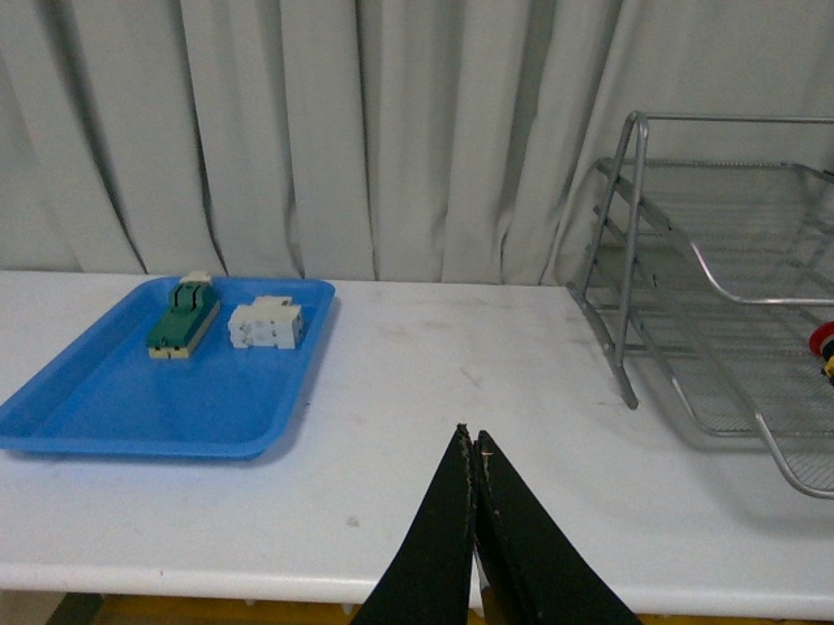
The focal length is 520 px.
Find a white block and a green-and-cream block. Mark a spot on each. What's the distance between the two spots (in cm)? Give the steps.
White block: pixel (267, 324), depth ≈ 61.4 cm
Green-and-cream block: pixel (184, 319), depth ≈ 64.1 cm
Offset across the image ≈ 11.2 cm
Depth offset = 64.1 − 61.4 = 2.7 cm
Straight-line distance = √(offset across the image² + depth offset²) = √(11.2² + 2.7²) = 11.5 cm
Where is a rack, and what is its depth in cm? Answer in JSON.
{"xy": [632, 261], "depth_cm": 53.2}
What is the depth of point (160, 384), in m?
0.55
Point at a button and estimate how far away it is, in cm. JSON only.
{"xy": [824, 341], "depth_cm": 44.1}
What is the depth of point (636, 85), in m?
0.58
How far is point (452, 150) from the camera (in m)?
0.63
